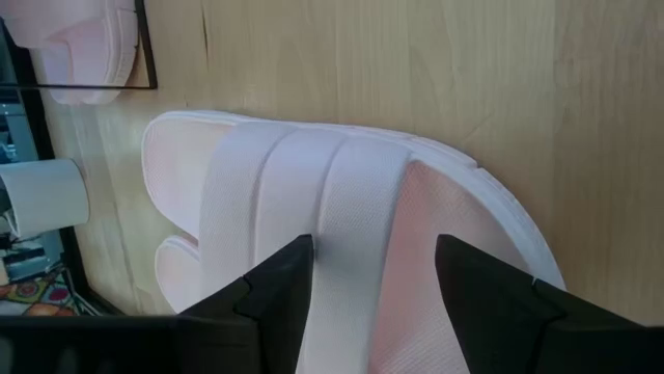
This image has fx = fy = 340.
Query: Compute the x-y correction (end-effector frame, no approach) needed to point the gripper at the pink slide at <377, 222>. Use millimeters.
Result: Right: 3 mm, up: 10 mm
Query: What distance separates the pink slide at <377, 222> from the camera?
[a] 177 mm [b] 490 mm [c] 295 mm [d] 106 mm
Result: [d]
